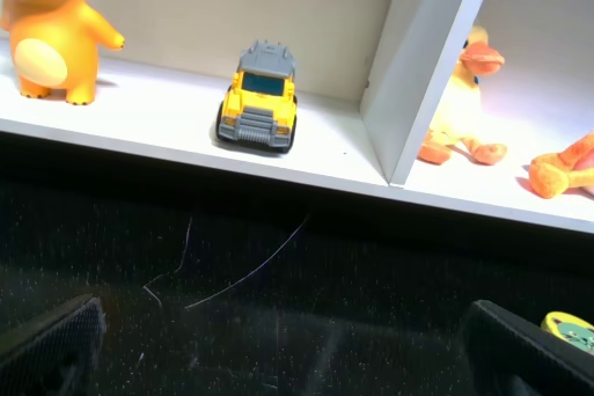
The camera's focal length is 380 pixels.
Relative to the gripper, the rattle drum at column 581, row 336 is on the right.
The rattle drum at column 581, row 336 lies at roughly 12.3 inches from the camera.
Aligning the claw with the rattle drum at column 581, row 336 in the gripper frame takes 10.2 inches right and 6.4 inches down.
